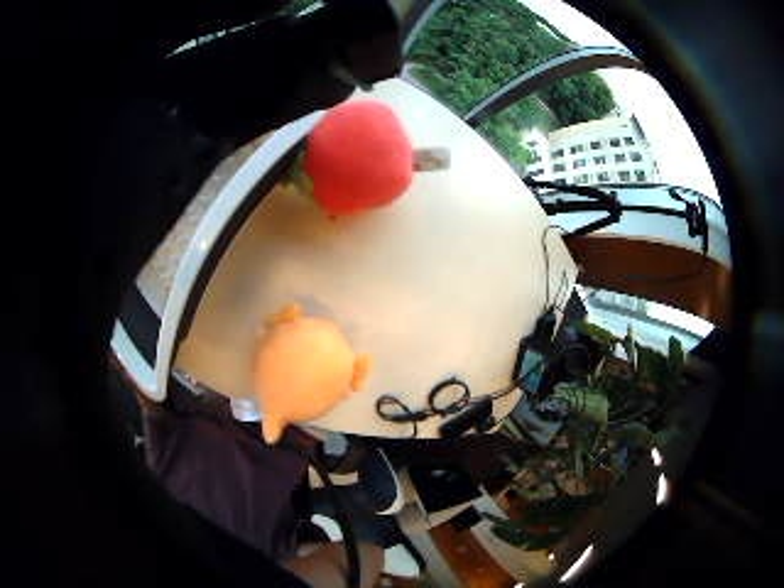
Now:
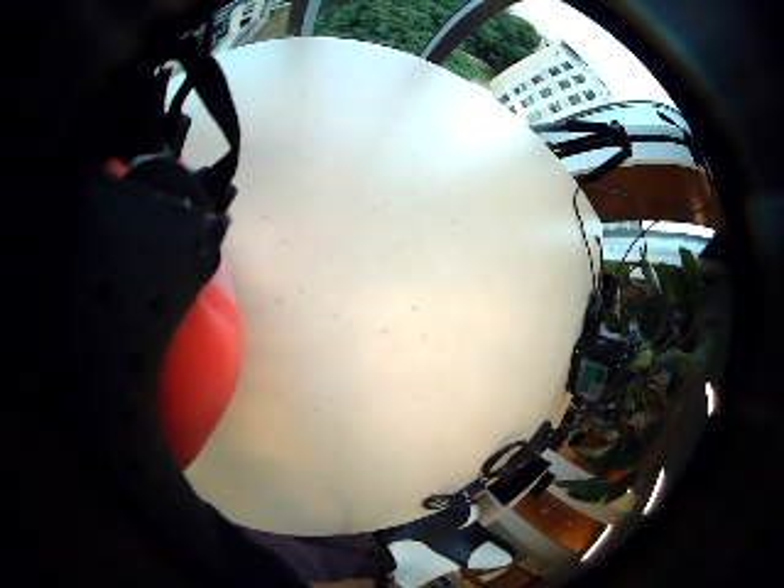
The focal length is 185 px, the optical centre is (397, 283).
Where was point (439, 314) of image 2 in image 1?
[440, 244]
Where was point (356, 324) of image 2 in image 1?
[405, 230]
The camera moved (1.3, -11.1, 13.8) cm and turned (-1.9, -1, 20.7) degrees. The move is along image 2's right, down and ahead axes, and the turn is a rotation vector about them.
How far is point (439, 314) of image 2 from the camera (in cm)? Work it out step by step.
In image 1: (440, 244)
Lens distortion: small
With the camera's turn undone = (440, 244) rotated by (1.9, 1, -20.7) degrees = (426, 224)
Disparity in y = 224 - 314 = -90 px
Pixels from centre = 224 - 283 = -59 px
Depth = (focal length × move down - pixels from centre × move ahead) / disparity = (185 × (-11.1) - (-59) × 13.8) / (-90) = (-2053.5 - (-814.2)) / (-90) = -1239.3 / (-90) = 13.8 cm
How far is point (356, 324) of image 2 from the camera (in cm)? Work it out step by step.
In image 1: (405, 230)
Lens distortion: small
With the camera's turn undone = (405, 230) rotated by (1.9, 1, -20.7) degrees = (388, 223)
Disparity in y = 223 - 324 = -101 px
Pixels from centre = 223 - 283 = -60 px
Depth = (focal length × move down - pixels from centre × move ahead) / disparity = (185 × (-11.1) - (-60) × 13.8) / (-101) = (-2053.5 - (-828)) / (-101) = -1225.5 / (-101) = 12.1 cm
